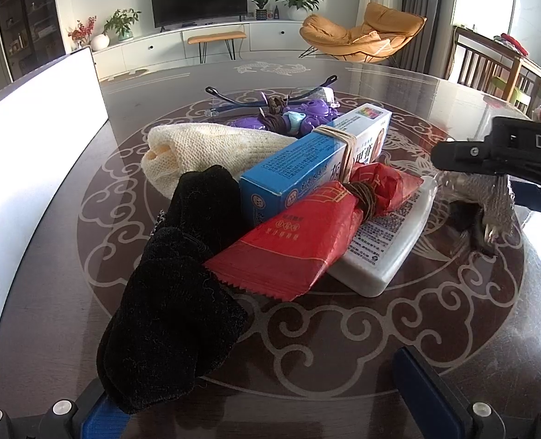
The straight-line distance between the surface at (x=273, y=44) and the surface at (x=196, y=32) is 71 cm.
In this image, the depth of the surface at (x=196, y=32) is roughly 215 cm.
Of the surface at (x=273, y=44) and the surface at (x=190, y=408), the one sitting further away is the surface at (x=273, y=44).
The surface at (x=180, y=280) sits 8 cm from the camera.
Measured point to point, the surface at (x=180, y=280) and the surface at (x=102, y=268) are 9 cm apart.
